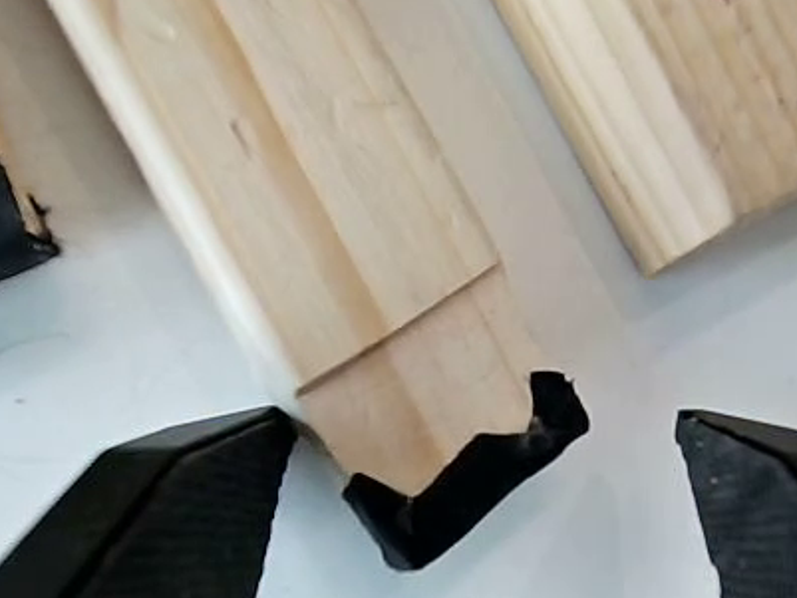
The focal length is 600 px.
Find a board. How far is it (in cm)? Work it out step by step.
Pixel: (287, 149)
Edge pixels: (161, 201), (392, 69)
Size in pixels = sqrt((392 - 161)^2 + (201 - 69)^2) = 266 px
Physical size: about 4.3 cm
Distance = focal length * physical size / size in pixels = 600 * 4.3 / 266 = 9.7 cm
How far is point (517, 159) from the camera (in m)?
0.126
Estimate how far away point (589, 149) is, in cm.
12.5
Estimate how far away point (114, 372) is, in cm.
10.1
